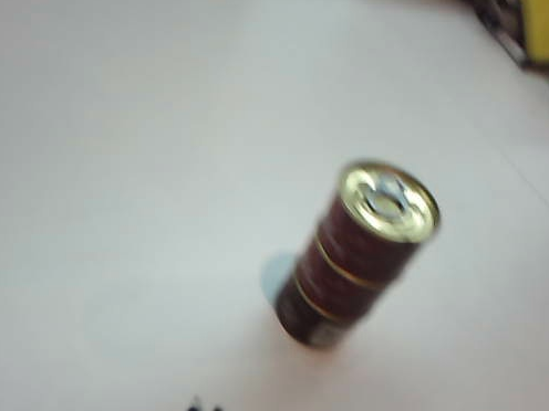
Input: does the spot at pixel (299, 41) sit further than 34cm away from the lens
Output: Yes
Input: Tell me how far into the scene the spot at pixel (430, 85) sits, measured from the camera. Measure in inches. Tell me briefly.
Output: The estimated depth of the spot at pixel (430, 85) from the camera is 24.3in.
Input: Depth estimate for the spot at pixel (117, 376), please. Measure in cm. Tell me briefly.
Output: The z-distance from the camera to the spot at pixel (117, 376) is 25.5cm.
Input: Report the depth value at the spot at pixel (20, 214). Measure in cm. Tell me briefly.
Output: The estimated depth of the spot at pixel (20, 214) from the camera is 29.7cm.
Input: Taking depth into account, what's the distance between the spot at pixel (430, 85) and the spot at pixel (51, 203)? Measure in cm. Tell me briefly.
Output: distance from the spot at pixel (430, 85) to the spot at pixel (51, 203) is roughly 46.8cm
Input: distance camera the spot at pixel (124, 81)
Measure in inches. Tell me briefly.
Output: The spot at pixel (124, 81) is at a depth of 16.3in.
